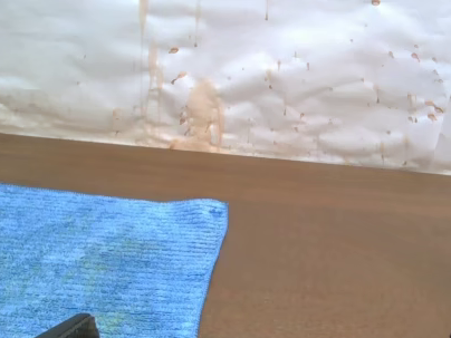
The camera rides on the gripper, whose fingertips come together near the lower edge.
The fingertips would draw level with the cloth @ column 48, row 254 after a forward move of 8in.
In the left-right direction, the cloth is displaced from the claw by 9in to the left.
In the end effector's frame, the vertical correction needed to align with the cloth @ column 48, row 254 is 5in down.
